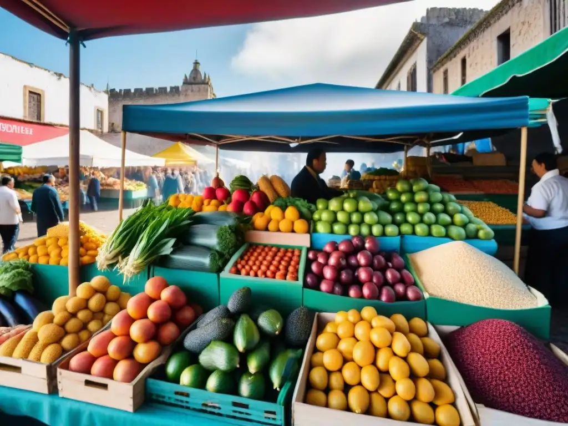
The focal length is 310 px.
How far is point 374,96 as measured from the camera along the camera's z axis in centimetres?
326

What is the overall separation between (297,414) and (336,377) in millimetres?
314

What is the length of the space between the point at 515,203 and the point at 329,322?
181 inches

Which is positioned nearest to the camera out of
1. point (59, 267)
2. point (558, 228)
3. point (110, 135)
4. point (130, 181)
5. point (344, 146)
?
point (59, 267)

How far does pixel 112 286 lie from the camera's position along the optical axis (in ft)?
7.98

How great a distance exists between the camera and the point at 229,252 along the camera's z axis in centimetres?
275

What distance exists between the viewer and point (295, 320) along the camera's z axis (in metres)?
2.04

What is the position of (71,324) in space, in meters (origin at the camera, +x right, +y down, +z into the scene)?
(-1.42, 0.75, 2.08)

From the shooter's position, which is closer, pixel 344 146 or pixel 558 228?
pixel 558 228

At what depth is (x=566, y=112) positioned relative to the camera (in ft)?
19.0

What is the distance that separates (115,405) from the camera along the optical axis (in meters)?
1.62

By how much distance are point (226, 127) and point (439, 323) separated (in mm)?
2388

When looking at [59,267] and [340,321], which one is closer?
[340,321]

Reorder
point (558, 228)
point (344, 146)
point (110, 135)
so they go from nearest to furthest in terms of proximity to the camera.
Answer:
point (558, 228)
point (344, 146)
point (110, 135)

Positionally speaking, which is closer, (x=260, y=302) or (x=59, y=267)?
(x=260, y=302)

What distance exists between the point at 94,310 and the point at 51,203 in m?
5.64

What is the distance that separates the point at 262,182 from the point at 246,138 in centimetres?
116

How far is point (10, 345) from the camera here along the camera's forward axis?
1929 mm

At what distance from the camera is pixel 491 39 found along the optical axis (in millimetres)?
9852

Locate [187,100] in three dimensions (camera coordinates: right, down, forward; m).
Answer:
(-7.44, -8.73, 24.00)

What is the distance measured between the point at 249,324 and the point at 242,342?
0.41 feet

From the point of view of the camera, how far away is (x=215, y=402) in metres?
1.58

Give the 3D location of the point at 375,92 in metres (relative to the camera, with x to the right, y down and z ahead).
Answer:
(1.00, -1.31, 3.39)
